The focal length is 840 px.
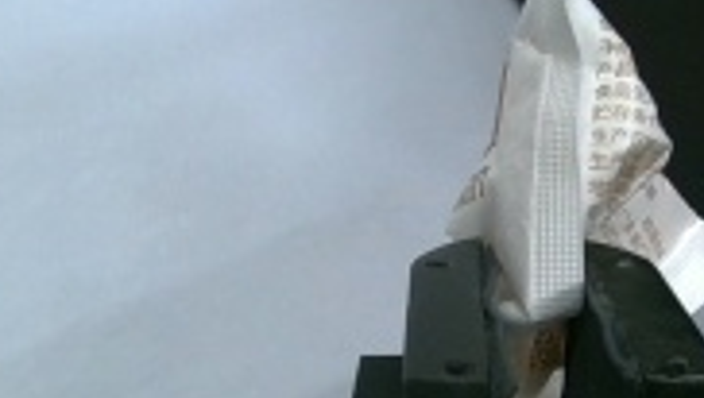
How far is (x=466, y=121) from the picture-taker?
16.5 cm

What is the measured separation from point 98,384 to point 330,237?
46 mm

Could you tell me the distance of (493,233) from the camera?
0.328ft

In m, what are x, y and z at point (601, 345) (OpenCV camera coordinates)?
(0.025, 0.014, 0.080)

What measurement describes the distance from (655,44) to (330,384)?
3.20 inches

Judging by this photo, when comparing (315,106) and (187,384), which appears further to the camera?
(315,106)

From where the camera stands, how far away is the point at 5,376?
142 millimetres

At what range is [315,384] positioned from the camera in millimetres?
142

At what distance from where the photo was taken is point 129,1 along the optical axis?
6.87 inches

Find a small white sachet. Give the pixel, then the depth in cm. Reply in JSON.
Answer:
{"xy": [582, 171], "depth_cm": 9.5}

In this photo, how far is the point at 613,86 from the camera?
0.313ft

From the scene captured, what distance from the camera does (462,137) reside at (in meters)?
0.164

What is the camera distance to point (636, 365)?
7.2 centimetres

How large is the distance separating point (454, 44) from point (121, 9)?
6.6cm

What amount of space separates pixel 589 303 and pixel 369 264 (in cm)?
7.0

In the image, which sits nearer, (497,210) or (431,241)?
(497,210)

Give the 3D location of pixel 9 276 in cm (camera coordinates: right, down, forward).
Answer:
(-5.7, 1.3, 14.9)
